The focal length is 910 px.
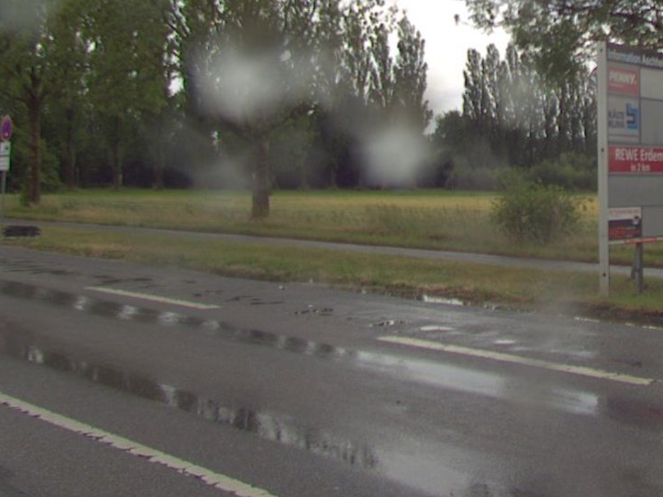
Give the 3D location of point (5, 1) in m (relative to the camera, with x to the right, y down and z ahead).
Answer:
(-11.56, -8.72, 34.19)

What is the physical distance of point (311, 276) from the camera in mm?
15570

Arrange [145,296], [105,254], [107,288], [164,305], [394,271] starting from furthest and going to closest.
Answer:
[105,254], [394,271], [107,288], [145,296], [164,305]

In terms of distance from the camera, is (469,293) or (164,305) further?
(469,293)

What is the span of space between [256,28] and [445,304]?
58.7 ft

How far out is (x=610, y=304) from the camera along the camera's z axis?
1095 centimetres

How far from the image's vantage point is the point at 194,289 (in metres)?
13.1

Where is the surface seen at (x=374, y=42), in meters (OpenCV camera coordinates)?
(1.36, -6.27, 28.07)

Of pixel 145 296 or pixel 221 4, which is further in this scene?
pixel 221 4

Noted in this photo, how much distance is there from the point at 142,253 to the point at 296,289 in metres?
7.80

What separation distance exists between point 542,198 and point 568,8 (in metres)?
4.94

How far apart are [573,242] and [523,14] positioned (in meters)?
5.10

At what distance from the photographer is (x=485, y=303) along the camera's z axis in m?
12.4

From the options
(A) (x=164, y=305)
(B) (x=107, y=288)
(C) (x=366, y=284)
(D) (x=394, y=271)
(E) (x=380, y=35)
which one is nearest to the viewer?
(A) (x=164, y=305)

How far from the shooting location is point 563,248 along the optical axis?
19689mm

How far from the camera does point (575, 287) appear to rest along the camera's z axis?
1298cm

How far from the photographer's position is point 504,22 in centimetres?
2095

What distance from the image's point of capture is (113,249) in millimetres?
21699

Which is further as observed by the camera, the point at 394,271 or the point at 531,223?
the point at 531,223

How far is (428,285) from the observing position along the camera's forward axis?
1357cm

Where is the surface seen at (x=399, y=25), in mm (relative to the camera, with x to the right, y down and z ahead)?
(2383, -7509, 31048)

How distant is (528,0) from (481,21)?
5.15 feet

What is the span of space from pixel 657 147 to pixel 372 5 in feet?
70.2
